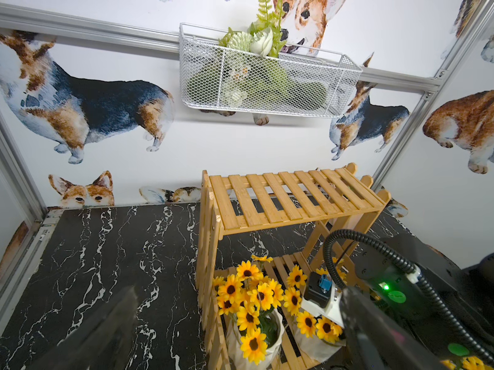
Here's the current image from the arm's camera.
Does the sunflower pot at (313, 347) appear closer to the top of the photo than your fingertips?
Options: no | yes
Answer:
no
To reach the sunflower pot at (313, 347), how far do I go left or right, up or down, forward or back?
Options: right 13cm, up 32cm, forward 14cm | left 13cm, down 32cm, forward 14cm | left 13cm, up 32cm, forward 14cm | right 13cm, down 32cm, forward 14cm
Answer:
right 13cm, down 32cm, forward 14cm
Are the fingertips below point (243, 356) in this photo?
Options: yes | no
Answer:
no
